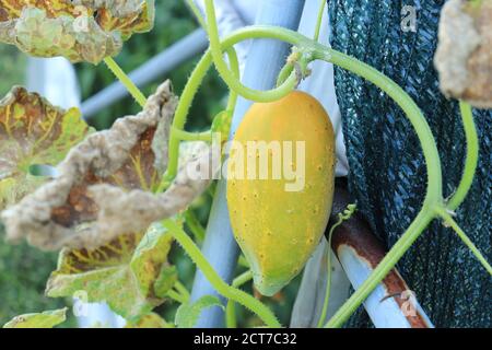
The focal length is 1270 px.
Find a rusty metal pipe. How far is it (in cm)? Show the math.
Location: (364, 263)
Endpoints: (335, 193), (408, 327)
Size in pixels = sqrt((408 - 335)**2 + (327 - 193)**2) = 153 px
Real size ~ 9.5 cm
Distance = focal length * real size / size in pixels = 1270 * 9.5 / 153 = 78.9 cm
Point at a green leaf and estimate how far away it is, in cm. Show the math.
Location: (117, 272)
Endpoints: (47, 286), (166, 264)
Size in pixels = sqrt((166 - 47)**2 + (286 - 264)**2) = 121 px
Real size ~ 8.2 cm
Distance = focal length * real size / size in pixels = 1270 * 8.2 / 121 = 86.1 cm
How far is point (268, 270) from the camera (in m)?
0.78
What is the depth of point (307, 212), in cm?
75.9
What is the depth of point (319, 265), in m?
0.95
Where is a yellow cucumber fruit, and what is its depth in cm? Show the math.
Location: (268, 200)
Endpoints: (268, 294), (292, 93)
Size in pixels = sqrt((292 - 268)**2 + (294 - 93)**2) = 202 px
Real size ~ 12.1 cm
Distance = focal length * real size / size in pixels = 1270 * 12.1 / 202 = 76.1 cm
